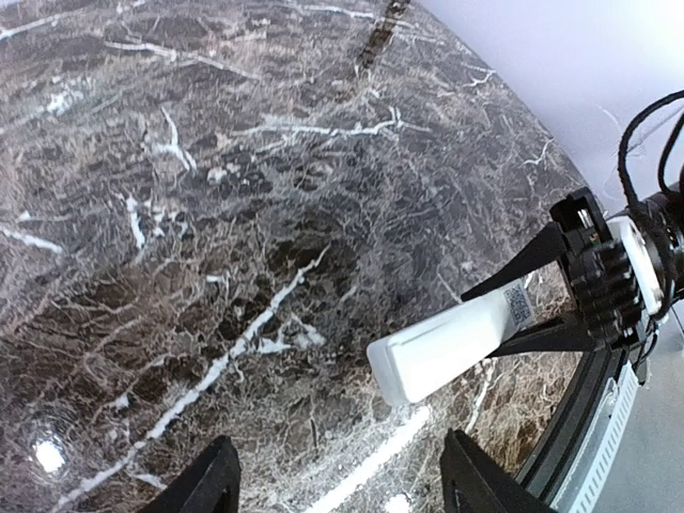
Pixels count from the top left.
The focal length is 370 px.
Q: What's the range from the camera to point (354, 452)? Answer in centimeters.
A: around 20.6cm
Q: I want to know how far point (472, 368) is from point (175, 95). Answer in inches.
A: around 13.2in
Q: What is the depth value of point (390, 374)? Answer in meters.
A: around 0.167m
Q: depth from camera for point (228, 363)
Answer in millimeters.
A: around 203mm
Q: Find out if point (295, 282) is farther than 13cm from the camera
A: yes
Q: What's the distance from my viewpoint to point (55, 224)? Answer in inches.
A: around 7.5in
